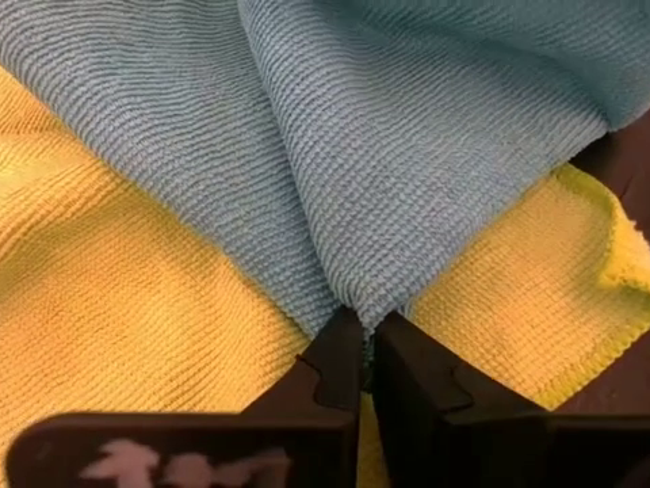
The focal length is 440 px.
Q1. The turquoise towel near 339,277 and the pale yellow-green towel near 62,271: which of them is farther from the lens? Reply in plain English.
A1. Of the turquoise towel near 339,277 and the pale yellow-green towel near 62,271, the camera is farther from the pale yellow-green towel.

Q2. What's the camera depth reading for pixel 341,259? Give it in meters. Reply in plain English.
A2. From the viewpoint of this photo, pixel 341,259 is 0.100 m away.

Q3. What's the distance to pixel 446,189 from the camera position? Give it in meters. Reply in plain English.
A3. Along the camera's viewing axis, pixel 446,189 is 0.110 m out.

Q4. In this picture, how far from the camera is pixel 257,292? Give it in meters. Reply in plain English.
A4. Pixel 257,292 appears at a camera distance of 0.114 m.

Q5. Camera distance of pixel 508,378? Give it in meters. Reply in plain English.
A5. In camera coordinates, pixel 508,378 has a depth of 0.103 m.

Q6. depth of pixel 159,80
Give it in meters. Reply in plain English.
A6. The distance between the lens and pixel 159,80 is 0.120 m.

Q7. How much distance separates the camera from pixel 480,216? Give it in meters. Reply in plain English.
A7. Pixel 480,216 is at a depth of 0.110 m.

